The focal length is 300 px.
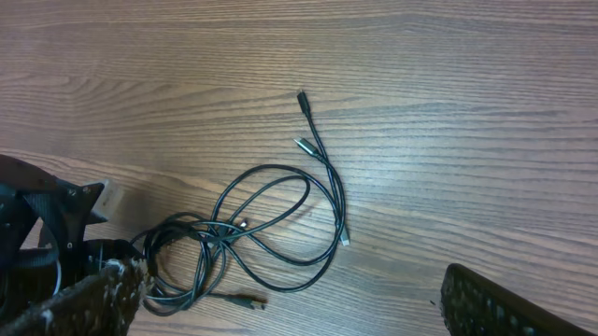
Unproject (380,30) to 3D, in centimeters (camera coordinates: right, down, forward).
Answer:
(9.7, -15.7, 34.8)

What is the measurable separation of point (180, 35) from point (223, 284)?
13.22 inches

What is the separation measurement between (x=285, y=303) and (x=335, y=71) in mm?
273

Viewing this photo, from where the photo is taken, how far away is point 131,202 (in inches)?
16.02

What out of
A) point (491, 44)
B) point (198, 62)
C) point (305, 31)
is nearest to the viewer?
point (491, 44)

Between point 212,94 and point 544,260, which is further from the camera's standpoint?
point 212,94

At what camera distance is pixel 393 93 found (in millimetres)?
336

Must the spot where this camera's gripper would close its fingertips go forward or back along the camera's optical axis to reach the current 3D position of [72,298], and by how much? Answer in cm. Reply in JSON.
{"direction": "back", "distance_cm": 2.7}

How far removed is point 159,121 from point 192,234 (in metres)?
0.161

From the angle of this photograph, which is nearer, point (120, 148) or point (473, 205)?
point (473, 205)

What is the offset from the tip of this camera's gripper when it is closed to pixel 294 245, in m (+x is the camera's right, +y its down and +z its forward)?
(-0.002, 0.056, 0.249)

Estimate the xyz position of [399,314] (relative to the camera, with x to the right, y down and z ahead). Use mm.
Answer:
(106, 152, 309)

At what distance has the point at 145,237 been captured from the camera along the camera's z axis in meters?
0.396

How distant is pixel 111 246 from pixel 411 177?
0.997 feet

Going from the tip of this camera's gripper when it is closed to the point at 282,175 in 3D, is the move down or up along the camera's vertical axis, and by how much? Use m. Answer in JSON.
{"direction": "up", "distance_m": 0.024}

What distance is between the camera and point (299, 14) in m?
0.376

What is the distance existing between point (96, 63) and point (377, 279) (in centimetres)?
49.3

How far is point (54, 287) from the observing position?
0.811ft

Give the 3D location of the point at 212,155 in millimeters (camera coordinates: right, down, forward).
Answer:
(-106, -14, 384)

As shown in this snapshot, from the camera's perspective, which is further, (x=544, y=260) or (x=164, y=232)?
(x=164, y=232)

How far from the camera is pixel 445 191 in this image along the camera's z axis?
0.311 metres

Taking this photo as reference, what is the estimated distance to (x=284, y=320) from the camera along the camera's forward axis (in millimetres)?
337

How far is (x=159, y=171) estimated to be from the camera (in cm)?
40.1

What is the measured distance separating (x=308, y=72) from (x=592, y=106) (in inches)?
11.21

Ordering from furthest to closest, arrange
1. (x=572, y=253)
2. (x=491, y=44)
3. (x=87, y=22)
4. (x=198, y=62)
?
(x=87, y=22), (x=198, y=62), (x=491, y=44), (x=572, y=253)

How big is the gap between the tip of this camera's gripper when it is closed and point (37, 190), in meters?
0.218

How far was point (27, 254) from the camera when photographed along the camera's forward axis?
0.778ft
